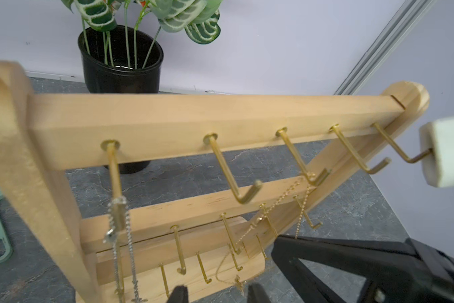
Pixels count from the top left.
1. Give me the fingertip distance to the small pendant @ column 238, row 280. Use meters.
0.241 meters
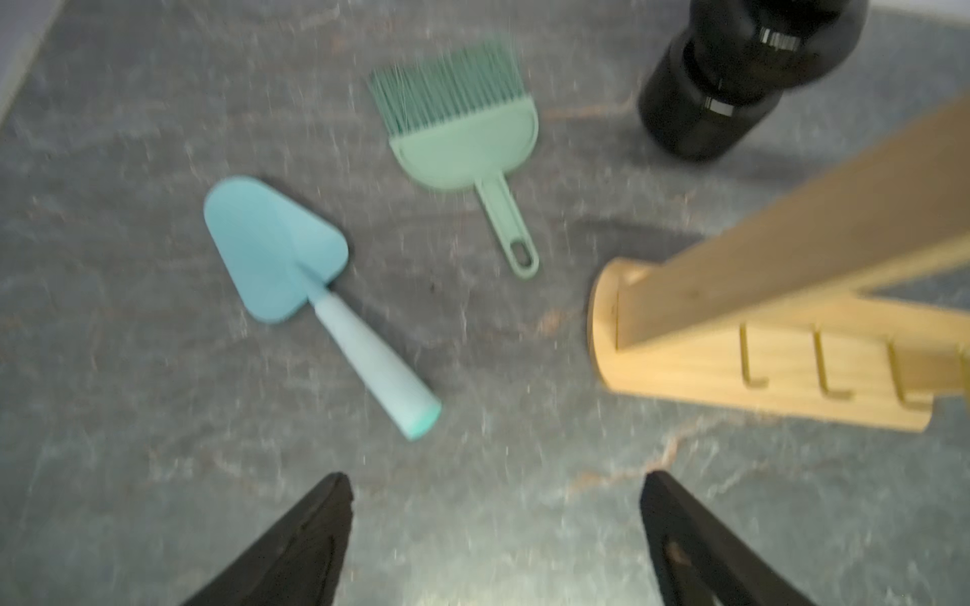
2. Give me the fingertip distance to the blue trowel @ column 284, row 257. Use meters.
0.210 meters
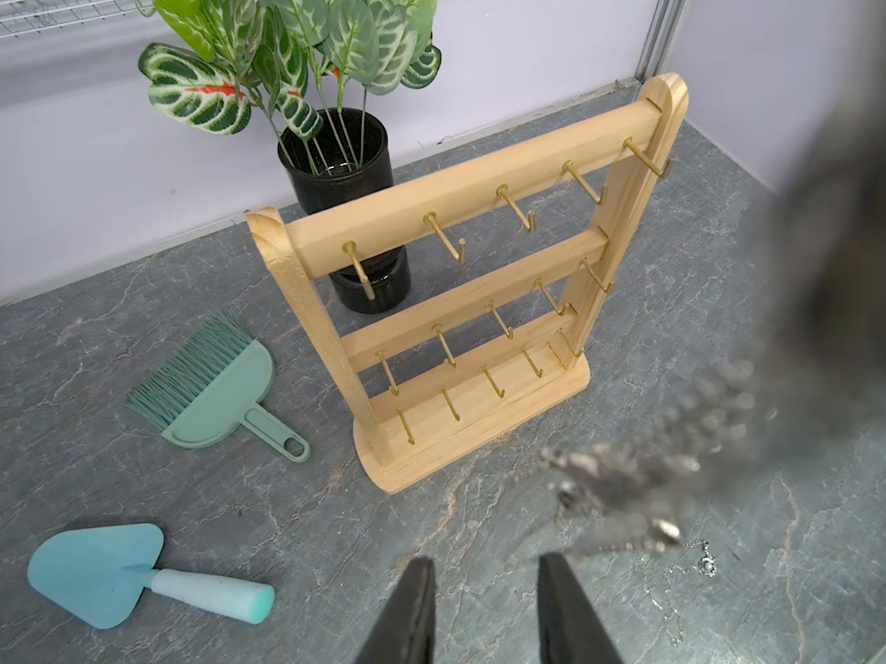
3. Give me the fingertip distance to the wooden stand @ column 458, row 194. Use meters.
0.157 meters
